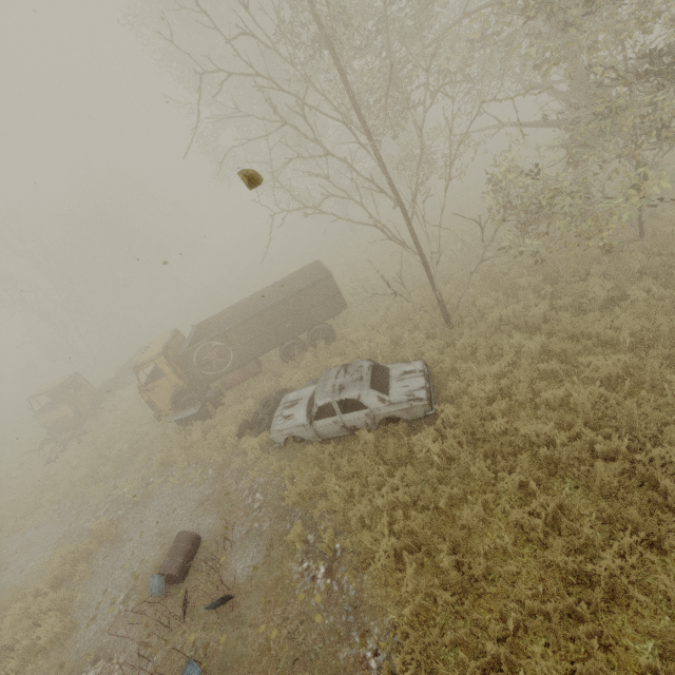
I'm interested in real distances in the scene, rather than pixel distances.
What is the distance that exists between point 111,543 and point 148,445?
12.5ft

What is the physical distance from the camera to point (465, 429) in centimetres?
684

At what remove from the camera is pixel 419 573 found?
5.34m

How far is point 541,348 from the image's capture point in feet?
26.2

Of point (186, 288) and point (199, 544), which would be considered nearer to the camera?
point (199, 544)

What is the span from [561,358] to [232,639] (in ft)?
27.2

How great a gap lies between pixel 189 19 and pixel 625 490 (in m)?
24.0

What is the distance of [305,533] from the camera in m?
6.76

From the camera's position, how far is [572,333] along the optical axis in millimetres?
8109

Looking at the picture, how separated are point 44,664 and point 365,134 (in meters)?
13.2

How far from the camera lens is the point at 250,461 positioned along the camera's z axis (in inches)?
367

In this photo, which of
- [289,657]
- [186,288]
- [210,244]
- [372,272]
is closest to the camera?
[289,657]

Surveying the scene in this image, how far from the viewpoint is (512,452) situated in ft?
20.5

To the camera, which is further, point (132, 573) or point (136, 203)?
point (136, 203)

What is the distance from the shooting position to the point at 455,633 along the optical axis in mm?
4371

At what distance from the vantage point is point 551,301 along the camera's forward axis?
947 centimetres

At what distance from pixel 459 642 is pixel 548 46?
10502mm

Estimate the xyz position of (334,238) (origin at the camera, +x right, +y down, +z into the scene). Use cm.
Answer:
(-21, -778, 2664)

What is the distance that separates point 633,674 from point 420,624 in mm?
2368

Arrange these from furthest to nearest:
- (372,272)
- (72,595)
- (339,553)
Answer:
(372,272), (72,595), (339,553)

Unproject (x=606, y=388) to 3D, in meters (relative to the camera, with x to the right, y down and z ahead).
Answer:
(5.19, 0.99, 6.50)

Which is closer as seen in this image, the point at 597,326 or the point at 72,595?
the point at 597,326
